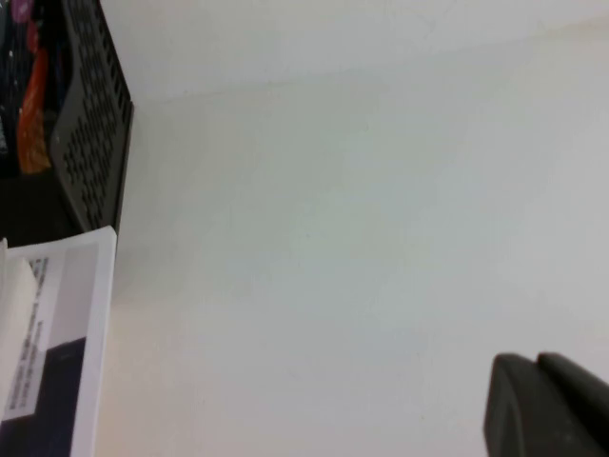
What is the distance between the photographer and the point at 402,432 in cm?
28.0

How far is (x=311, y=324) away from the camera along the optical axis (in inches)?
13.25

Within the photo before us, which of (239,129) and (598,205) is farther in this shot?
(239,129)

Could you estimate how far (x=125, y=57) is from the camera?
1.777ft

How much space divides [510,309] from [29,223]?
0.28m

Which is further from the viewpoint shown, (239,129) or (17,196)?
(239,129)

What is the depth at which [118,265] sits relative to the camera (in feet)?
1.29

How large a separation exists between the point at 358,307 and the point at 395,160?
0.16 metres

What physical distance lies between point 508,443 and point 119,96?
1.595 feet

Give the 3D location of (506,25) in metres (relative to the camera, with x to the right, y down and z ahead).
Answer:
(0.205, -0.218, 0.584)

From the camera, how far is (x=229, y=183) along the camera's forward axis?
0.46 meters

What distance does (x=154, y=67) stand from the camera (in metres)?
0.55

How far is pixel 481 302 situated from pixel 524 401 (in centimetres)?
25.1

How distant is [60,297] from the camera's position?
0.31 metres

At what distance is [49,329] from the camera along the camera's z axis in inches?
11.46

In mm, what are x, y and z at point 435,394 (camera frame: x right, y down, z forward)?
(67, 77, 294)

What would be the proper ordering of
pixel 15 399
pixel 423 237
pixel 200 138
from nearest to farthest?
pixel 15 399 → pixel 423 237 → pixel 200 138

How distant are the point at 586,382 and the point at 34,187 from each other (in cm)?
29.5

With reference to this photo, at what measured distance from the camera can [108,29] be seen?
52.2cm

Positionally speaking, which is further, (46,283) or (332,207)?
(332,207)

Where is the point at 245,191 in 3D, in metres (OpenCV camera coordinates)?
(-0.045, -0.039, 0.444)

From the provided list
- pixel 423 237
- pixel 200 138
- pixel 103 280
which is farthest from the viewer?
pixel 200 138

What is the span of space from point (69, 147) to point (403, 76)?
0.34m
